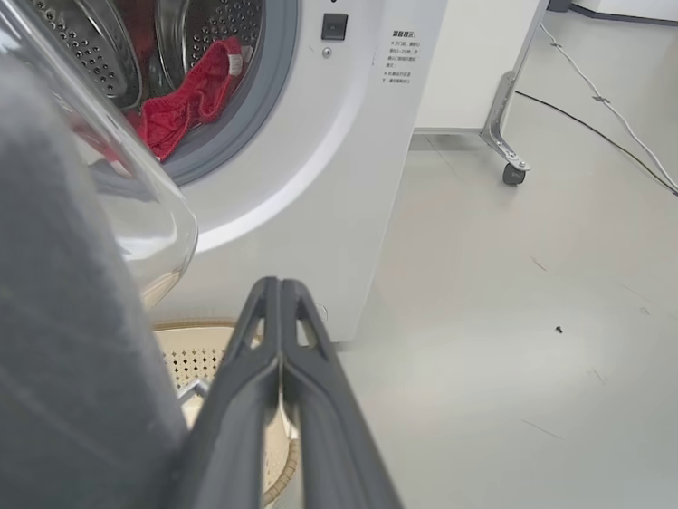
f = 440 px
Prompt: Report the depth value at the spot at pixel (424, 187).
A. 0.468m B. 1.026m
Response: B.

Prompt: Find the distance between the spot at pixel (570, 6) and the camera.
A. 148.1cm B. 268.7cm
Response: B.

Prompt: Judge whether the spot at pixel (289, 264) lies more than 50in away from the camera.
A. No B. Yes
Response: A.

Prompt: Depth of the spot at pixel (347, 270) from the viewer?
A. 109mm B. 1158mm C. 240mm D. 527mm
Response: D.

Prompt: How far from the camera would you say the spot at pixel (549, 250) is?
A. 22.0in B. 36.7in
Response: B.

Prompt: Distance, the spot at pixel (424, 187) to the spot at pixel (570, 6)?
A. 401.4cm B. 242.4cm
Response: B.

